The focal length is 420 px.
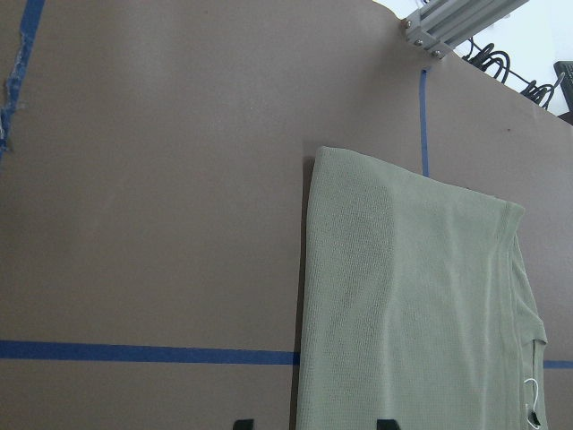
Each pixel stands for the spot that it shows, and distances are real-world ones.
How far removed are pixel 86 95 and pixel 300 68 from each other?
20.2 centimetres

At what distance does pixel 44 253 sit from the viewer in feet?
0.84

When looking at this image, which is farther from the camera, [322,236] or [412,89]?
[412,89]

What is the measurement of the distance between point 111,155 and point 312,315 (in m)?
0.20

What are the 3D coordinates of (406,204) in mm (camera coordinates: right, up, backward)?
(128, 14, -446)

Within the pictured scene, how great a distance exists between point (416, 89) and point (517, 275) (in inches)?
10.59

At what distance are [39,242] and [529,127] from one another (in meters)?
0.67

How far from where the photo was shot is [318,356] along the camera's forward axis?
1.120 feet

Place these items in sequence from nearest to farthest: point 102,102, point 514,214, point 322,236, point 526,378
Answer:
point 102,102 < point 322,236 < point 526,378 < point 514,214

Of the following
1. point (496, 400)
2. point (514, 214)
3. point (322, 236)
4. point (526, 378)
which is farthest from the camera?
point (514, 214)

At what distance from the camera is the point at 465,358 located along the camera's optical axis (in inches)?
17.24

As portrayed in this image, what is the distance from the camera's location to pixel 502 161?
57.7 centimetres

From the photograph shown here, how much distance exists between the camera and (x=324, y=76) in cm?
42.4

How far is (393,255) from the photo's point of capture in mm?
418

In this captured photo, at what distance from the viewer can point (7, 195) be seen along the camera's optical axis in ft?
0.83

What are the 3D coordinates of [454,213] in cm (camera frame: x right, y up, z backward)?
(19.6, 0.4, -48.7)

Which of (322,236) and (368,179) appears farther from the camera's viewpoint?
(368,179)

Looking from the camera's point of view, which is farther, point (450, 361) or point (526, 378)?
point (526, 378)

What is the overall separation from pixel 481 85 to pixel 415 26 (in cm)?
16.1

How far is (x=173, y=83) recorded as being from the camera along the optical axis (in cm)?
33.1

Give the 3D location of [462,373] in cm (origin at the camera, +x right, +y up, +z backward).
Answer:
(18.2, -16.1, -43.1)

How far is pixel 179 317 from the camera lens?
0.29 m

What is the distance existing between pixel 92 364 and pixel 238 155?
0.19 meters
